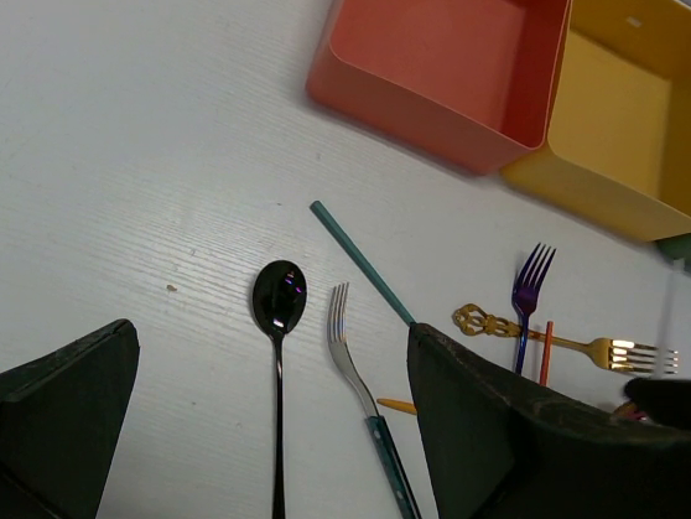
How far does the TCP still need to travel forward to reach the level of the purple fork at (529, 279)?
18.0 centimetres in the pointing direction.
If the gripper moves 7 centimetres in the direction it points, is it still short of the gold fork at (609, 353), or not? Write 1 for yes and 0 for no.
1
Tell me the sideways offset of the orange chopstick at (549, 331) relative to the end effector.
Around 22.6 centimetres right.
does the gripper need to shift right to line up with the purple fork at (529, 279)
Write 1 for yes and 0 for no.
1
Left/right offset of the gold fork at (609, 353) with respect to the end effector?
28.6 centimetres right, roughly.
How far in the gripper's pointing direction does the orange chopstick at (549, 331) lie beyond the fingertips?
14.4 centimetres from the fingertips.
